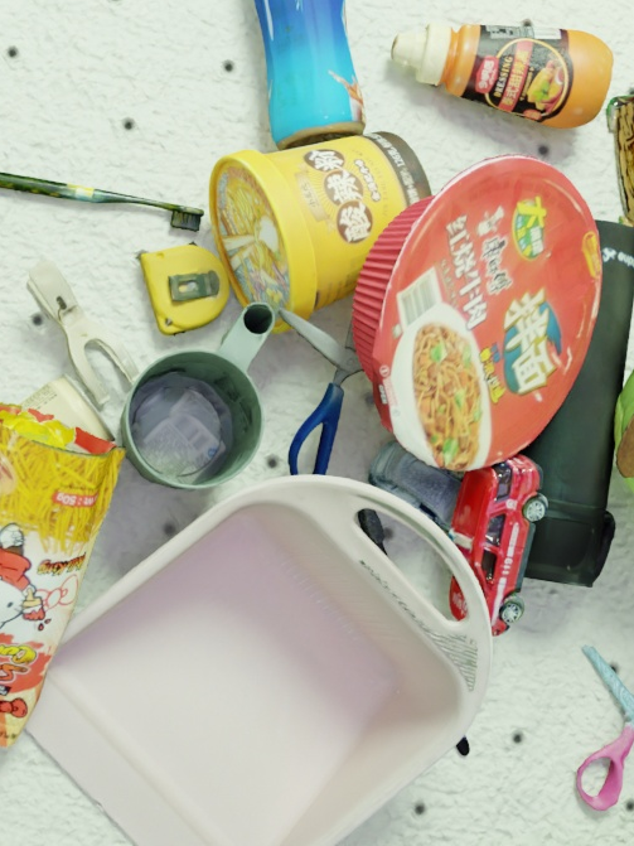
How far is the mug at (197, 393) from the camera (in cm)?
73.6
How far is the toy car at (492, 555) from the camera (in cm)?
75.4
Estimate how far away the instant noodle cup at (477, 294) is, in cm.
71.5
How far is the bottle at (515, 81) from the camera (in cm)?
80.9
